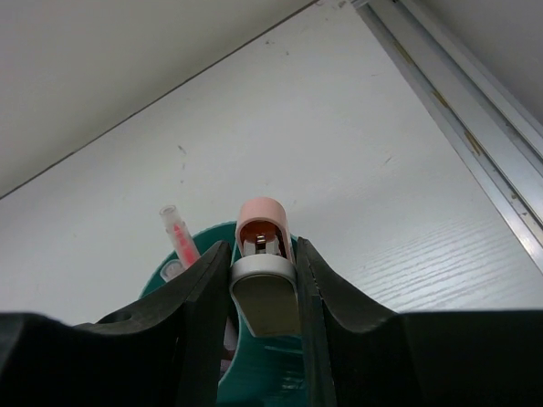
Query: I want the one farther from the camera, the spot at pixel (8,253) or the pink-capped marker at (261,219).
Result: The spot at pixel (8,253).
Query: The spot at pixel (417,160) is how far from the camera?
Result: About 299 millimeters.
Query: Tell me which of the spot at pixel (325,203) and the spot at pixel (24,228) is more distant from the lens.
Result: The spot at pixel (24,228).
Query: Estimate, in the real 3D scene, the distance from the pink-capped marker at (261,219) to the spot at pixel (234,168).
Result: About 255 millimeters.
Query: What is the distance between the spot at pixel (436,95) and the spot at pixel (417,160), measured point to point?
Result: About 85 millimeters.
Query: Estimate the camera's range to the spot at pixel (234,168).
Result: About 393 millimeters.
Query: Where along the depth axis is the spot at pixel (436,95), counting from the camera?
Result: About 338 millimeters.
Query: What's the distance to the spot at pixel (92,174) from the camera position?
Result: About 519 millimeters.
